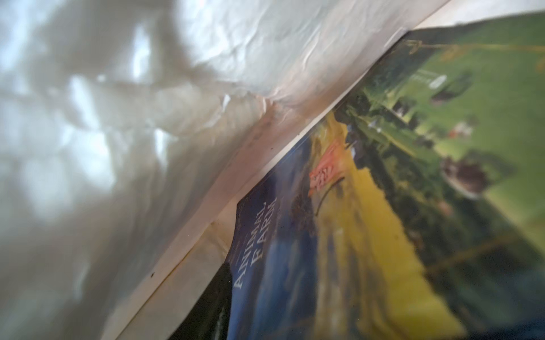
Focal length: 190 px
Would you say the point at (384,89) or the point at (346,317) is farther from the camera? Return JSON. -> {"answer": "point at (384,89)"}
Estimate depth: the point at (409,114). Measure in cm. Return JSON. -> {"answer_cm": 8.0}
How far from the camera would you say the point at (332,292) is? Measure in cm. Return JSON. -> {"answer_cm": 7.3}
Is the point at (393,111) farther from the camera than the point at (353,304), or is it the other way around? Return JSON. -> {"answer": "point at (393,111)"}
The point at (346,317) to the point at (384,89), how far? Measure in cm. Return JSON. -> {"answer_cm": 9.1}
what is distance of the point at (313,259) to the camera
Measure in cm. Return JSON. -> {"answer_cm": 8.9}
